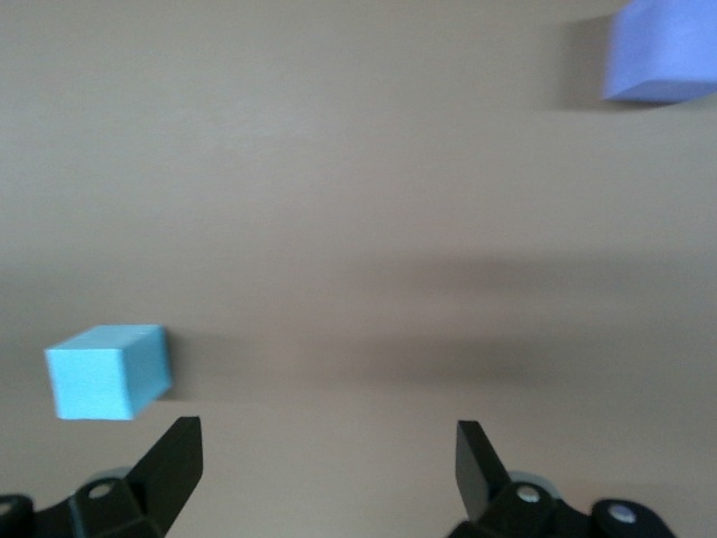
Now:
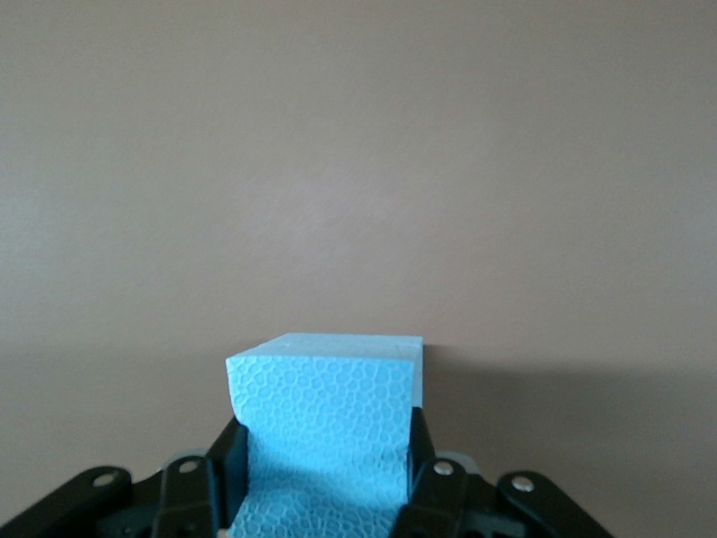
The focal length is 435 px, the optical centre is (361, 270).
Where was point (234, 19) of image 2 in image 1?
[35, 66]
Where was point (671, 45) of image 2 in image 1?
[317, 96]
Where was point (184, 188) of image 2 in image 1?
[25, 190]
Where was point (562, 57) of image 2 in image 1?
[253, 102]
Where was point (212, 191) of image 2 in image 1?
[44, 192]
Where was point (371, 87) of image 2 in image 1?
[136, 122]
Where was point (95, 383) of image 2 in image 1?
out of view
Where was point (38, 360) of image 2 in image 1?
out of view
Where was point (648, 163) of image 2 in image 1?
[304, 173]
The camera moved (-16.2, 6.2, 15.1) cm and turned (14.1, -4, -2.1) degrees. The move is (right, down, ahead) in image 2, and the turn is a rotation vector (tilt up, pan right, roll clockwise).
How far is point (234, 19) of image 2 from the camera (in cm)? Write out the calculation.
In image 1: (35, 66)
Lens distortion: small
Without the rotation = (35, 66) rotated by (-14.1, 4, 2.1) degrees = (108, 182)
Shift in y = 182 - 19 = 163 px
Pixels from centre = 182 - 270 = -88 px
Depth = (focal length * move down - pixels from centre * move ahead) / shift = (435 * 6.2 - (-88) * 15.1) / 163 = (2697 - (-1328.8)) / 163 = 4025.8 / 163 = 24.7 cm
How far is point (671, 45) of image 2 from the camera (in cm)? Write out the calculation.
In image 1: (317, 96)
Lens distortion: small
Without the rotation = (317, 96) rotated by (-14.1, 4, 2.1) degrees = (354, 211)
Shift in x = 354 - 671 = -317 px
Pixels from centre = 354 - 361 = -7 px
Depth = (focal length * move right - pixels from centre * move ahead) / shift = (435 * (-16.2) - (-7) * 15.1) / (-317) = (-7047 - (-105.7)) / (-317) = -6941.3 / (-317) = 21.9 cm
